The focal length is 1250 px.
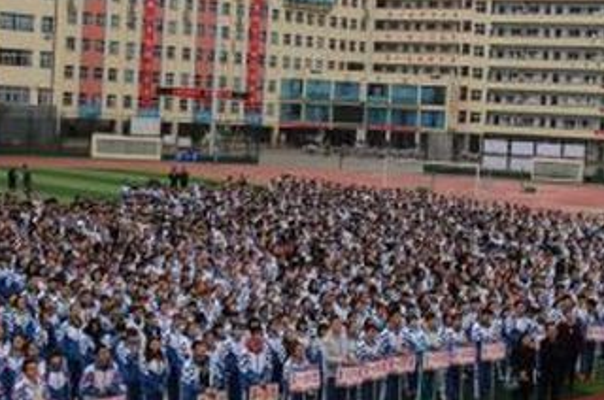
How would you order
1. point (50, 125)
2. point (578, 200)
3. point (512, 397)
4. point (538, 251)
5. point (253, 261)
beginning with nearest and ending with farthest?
point (512, 397)
point (253, 261)
point (538, 251)
point (578, 200)
point (50, 125)

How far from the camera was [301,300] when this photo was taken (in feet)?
60.6

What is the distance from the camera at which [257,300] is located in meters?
18.7

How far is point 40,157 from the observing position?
65.6 metres

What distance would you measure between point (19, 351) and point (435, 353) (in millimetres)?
5578

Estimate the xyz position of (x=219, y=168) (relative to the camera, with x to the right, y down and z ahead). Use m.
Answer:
(-4.32, -1.65, 66.21)

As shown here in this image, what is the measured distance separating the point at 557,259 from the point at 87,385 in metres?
15.1

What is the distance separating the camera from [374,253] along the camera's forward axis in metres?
25.5

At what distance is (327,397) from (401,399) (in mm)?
1537

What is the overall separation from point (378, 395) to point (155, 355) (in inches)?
133

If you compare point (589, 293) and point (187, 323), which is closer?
point (187, 323)

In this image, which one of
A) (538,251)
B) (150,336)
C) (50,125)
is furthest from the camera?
(50,125)

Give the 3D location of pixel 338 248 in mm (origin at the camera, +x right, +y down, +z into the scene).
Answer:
(778, 1011, 26309)

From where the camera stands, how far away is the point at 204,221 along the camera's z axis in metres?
28.9

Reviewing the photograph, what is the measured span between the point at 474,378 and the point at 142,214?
13.6 meters

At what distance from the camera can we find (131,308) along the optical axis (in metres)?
16.6

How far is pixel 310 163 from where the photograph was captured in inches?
3035

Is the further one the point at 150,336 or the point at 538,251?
the point at 538,251

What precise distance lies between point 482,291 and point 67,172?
38354 mm

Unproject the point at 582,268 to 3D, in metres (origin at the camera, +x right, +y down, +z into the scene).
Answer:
(5.64, 1.39, 24.87)

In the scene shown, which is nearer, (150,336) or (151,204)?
(150,336)

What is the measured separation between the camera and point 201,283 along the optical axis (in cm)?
1913

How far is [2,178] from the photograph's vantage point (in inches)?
1979
